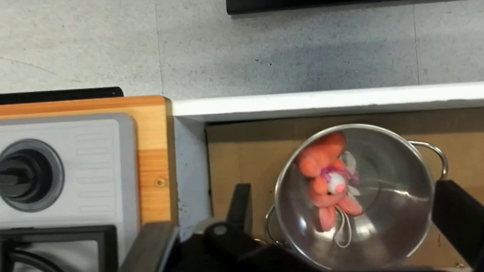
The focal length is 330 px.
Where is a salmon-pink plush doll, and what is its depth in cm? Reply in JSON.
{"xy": [320, 166], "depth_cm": 27.8}
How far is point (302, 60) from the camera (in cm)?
79.7
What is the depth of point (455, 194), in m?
0.137
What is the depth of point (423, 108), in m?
0.274
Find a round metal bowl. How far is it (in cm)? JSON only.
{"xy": [390, 229], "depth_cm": 28.8}
